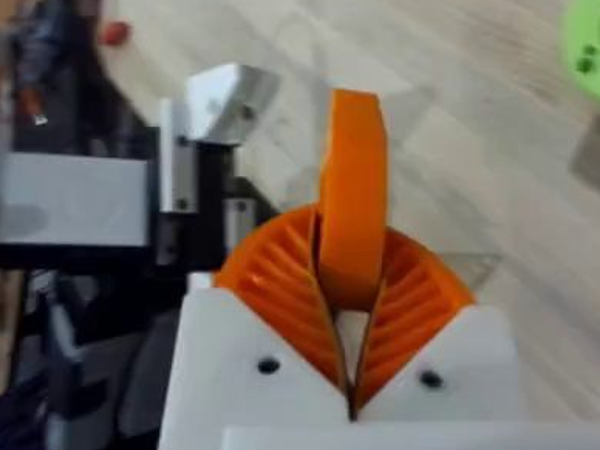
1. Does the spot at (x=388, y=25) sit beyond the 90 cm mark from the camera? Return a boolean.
false
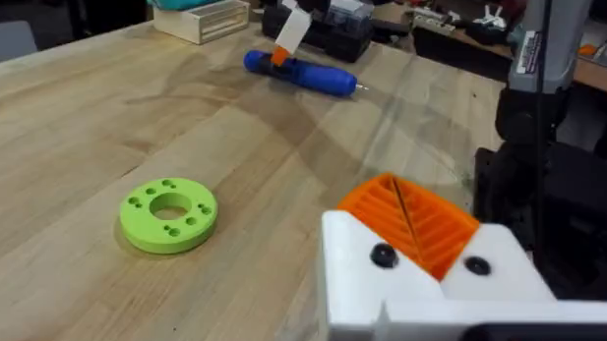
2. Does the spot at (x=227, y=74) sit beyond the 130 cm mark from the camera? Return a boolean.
false
